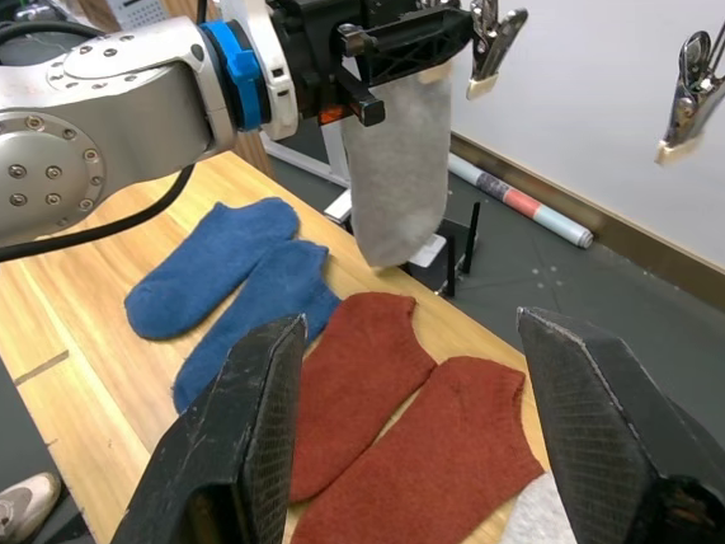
How much distance separates the camera from the spot at (38, 242), in metres?
About 0.206 m.
How far away does the spot at (478, 355) sit from the point where this was shot, in metres?
About 0.366 m.
If I'm looking through this camera, how far away is the spot at (471, 322), in metres?
About 0.386 m.
Give me the depth of the spot at (27, 88). Report lengths in metres.
About 0.185 m.
Judging by depth only, is the spot at (606, 542) nearer to the viewer than the spot at (175, 401)? Answer yes or no.
Yes.
